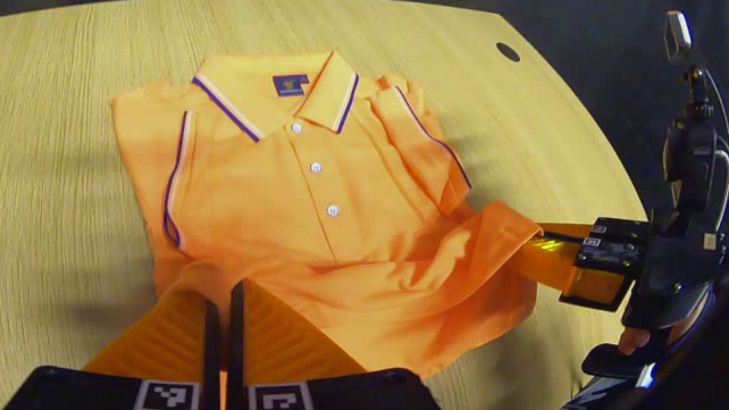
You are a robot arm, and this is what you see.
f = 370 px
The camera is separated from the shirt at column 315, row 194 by 30.3 centimetres.
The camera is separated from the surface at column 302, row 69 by 37.3 centimetres.
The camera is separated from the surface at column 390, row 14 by 51.2 centimetres.
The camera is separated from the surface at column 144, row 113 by 26.9 centimetres.
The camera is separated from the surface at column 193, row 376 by 8.3 centimetres.
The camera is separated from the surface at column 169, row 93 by 28.9 centimetres.
